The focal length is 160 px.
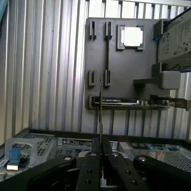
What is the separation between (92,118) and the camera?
0.386 metres

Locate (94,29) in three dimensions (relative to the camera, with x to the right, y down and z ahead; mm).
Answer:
(-3, -152, 361)

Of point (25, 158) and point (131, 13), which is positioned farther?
point (131, 13)

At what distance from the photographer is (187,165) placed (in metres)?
0.288

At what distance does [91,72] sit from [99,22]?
11.9 cm

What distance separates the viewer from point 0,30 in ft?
1.162

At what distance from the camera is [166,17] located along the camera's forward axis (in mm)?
387

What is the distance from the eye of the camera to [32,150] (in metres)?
0.240

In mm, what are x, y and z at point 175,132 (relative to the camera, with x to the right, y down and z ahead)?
(205, 96, 409)

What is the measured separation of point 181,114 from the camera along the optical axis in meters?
0.408

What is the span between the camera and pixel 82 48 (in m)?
0.375

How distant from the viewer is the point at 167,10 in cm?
38.9

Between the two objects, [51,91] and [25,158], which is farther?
[51,91]

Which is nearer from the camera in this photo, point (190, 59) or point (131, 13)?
point (190, 59)

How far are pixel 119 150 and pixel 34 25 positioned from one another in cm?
35.0

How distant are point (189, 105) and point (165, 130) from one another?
0.513ft

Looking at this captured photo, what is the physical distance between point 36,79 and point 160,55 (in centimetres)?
29.2

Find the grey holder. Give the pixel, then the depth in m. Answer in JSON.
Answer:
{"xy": [127, 68], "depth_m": 0.377}

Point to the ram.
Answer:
(99,115)
